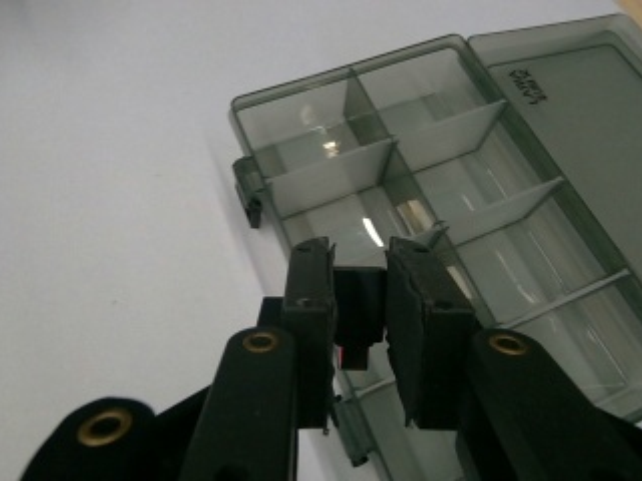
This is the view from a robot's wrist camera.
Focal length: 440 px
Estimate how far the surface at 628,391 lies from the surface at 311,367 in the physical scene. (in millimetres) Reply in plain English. The distance from the surface at 311,367 to the surface at 628,391 is 188 mm.
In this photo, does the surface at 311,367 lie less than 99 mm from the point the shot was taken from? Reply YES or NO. YES
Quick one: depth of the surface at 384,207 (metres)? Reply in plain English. The z-distance from the camera to the surface at 384,207 is 0.235 m.
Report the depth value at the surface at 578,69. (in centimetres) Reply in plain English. The distance from the camera to the surface at 578,69 is 27.2 cm.
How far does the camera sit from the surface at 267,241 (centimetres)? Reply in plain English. The surface at 267,241 lies at roughly 22.7 cm from the camera.
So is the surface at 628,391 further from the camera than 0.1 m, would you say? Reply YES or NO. YES
